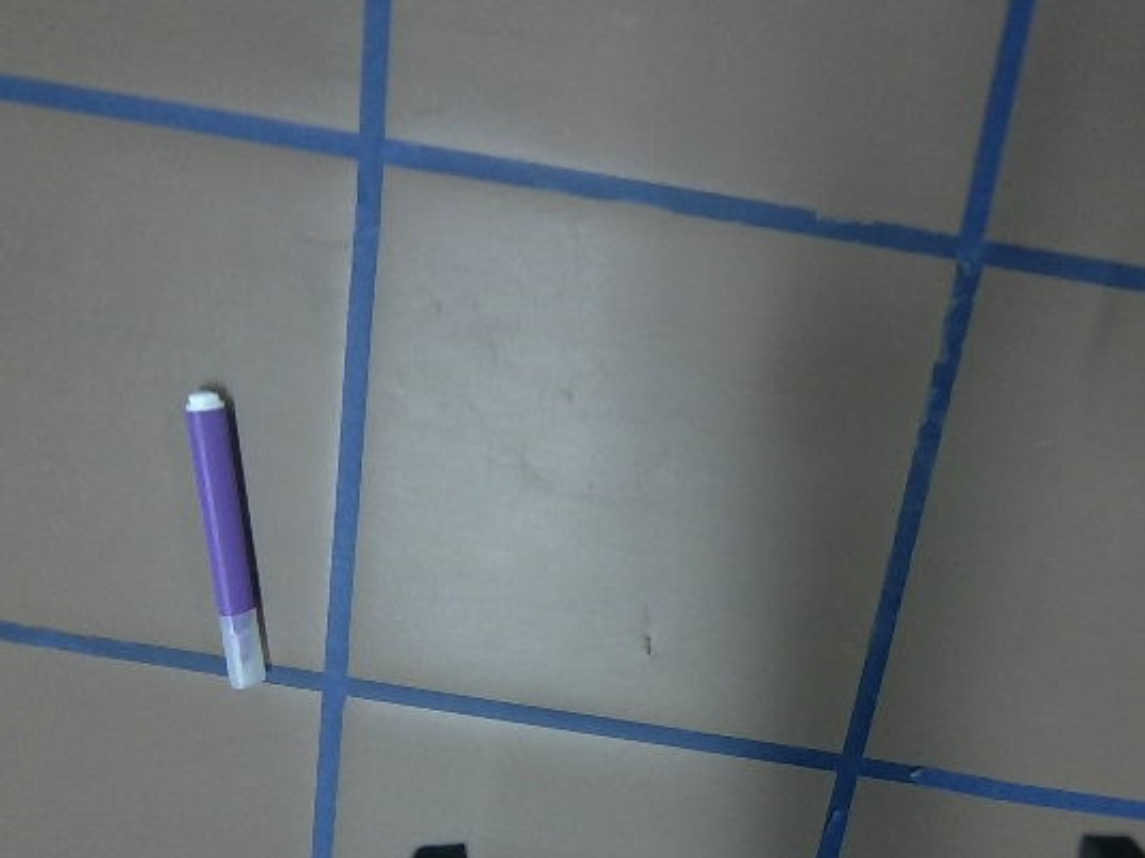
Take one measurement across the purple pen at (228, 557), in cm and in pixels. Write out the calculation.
True span ≈ 13.2 cm
Opposite edges: (203, 393), (249, 684)
Apparent span = √((249 - 203)² + (684 - 393)²) = 295 px
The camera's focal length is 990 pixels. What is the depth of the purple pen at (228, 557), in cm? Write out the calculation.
Depth = focal length · true span / apparent span = 990 · 13.2 / 295 = 44.3 cm
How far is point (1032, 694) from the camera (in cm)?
45.3
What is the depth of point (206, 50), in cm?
37.7
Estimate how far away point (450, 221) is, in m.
0.395
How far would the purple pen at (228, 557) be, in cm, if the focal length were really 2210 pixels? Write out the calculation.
Depth = focal length · true span / apparent span = 2210 · 13.2 / 295 = 98.9 cm
